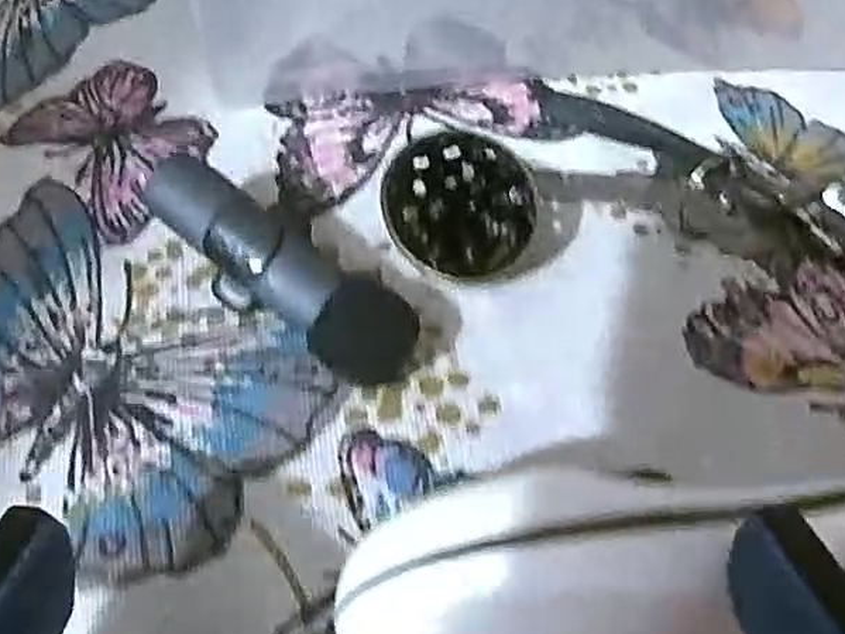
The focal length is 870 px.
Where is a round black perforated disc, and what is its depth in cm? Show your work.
Pixel: (453, 198)
Edge pixels: (389, 169), (531, 241)
Span in the image = √((531 - 389)² + (241 - 169)²) = 159 px
Physical span ≈ 3.5 cm
Distance = focal length · physical span / span in the image = 870 · 3.5 / 159 = 19.2 cm
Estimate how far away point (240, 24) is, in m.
0.189
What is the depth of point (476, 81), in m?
0.220
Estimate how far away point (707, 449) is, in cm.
16.2
